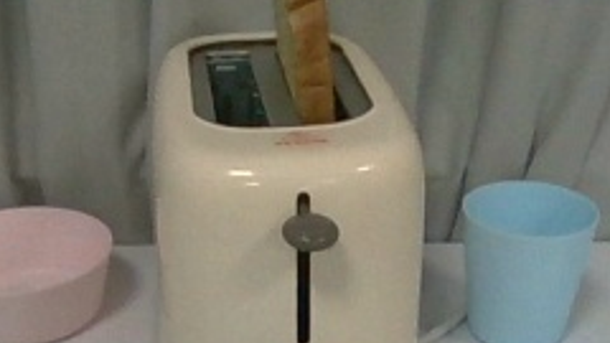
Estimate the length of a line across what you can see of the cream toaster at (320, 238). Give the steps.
Real size ≈ 12.5 cm
Edge pixels: (156, 238), (420, 238)
Size in the image = 420 - 156 = 264 px
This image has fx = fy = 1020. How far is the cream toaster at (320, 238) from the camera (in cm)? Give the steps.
Distance = focal length · real size / size in the image = 1020 · 12.5 / 264 = 48.3 cm
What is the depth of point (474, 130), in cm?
65.7
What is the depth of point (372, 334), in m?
0.485
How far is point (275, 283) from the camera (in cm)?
46.4
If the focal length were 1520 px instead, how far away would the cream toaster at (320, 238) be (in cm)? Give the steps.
Distance = focal length · real size / size in the image = 1520 · 12.5 / 264 = 72.0 cm
